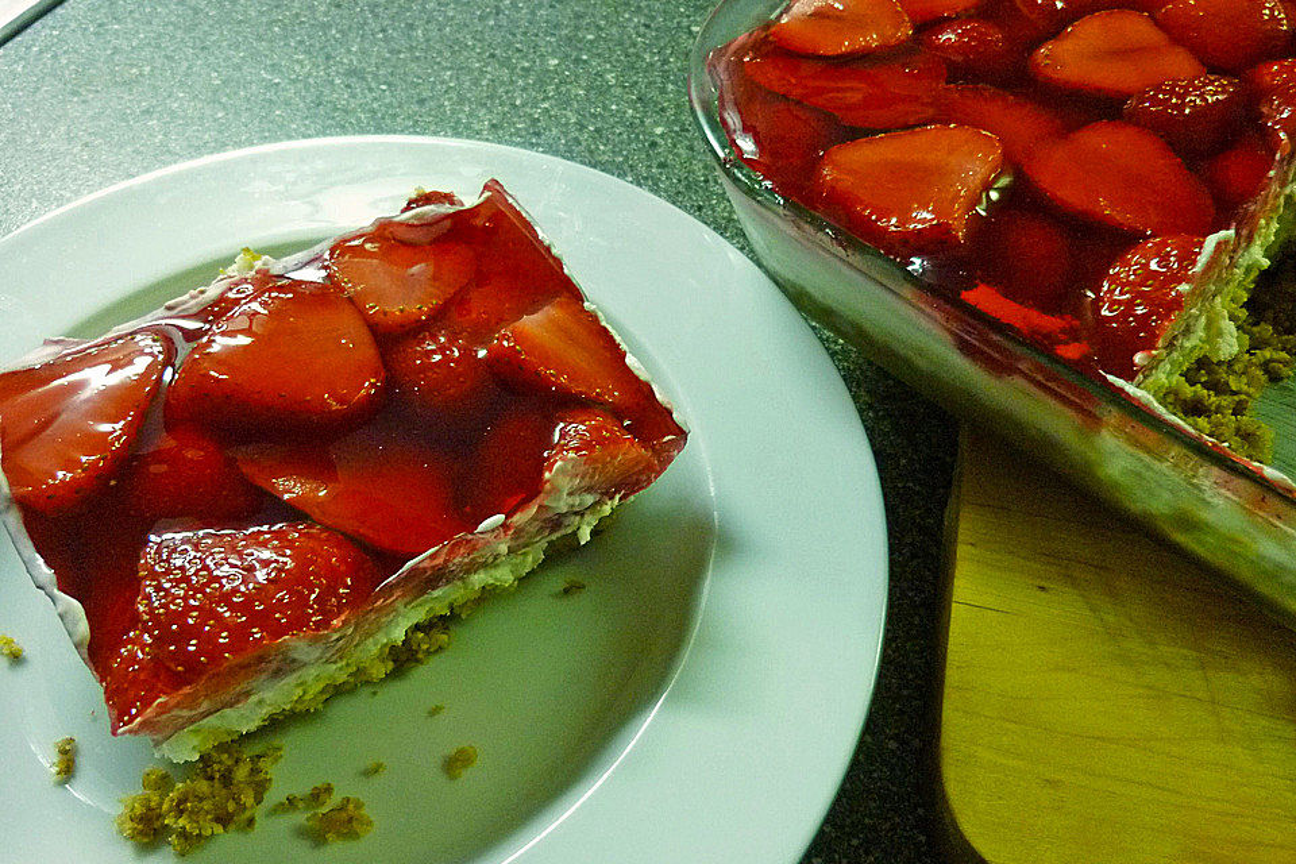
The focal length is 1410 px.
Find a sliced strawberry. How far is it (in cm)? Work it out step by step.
Position in the image: (228, 605)
Opposite edges: (104, 678), (353, 546)
Apparent span = √((353 − 104)² + (678 − 546)²) = 282 px
Real span ≈ 4.0 cm
Depth = focal length × real span / apparent span = 1410 × 4.0 / 282 = 20.0 cm
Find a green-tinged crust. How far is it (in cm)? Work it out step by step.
Position in the image: (375, 651)
Opposite edges: (165, 756), (614, 505)
Apparent span = √((614 − 165)² + (756 − 505)²) = 514 px
Real span ≈ 8.3 cm
Depth = focal length × real span / apparent span = 1410 × 8.3 / 514 = 22.8 cm
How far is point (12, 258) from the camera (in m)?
0.256
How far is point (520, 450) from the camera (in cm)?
22.0
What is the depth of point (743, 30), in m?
0.264
